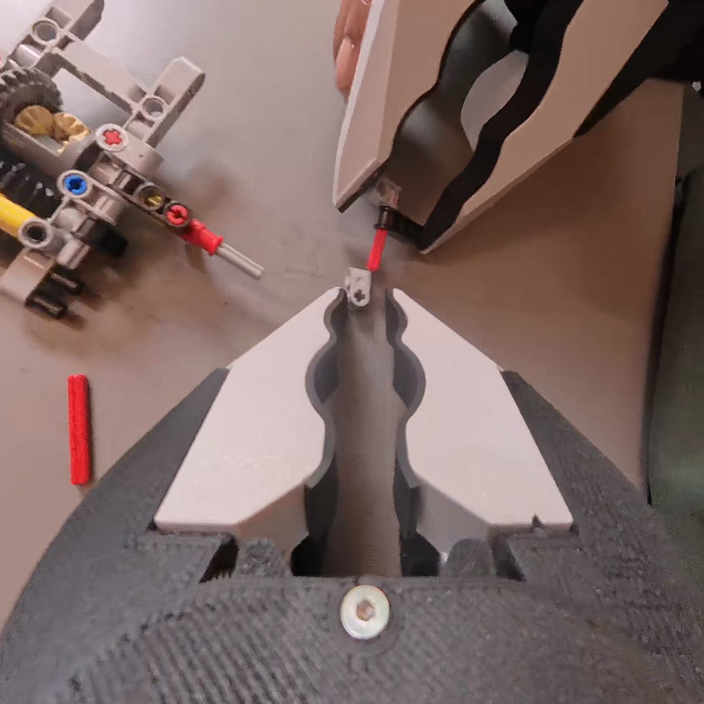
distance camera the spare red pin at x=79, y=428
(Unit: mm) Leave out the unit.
123

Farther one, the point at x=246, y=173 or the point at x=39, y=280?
point at x=246, y=173

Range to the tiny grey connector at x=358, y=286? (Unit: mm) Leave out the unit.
152

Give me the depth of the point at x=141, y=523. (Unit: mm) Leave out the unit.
67

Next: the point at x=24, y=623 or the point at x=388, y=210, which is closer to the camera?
point at x=24, y=623

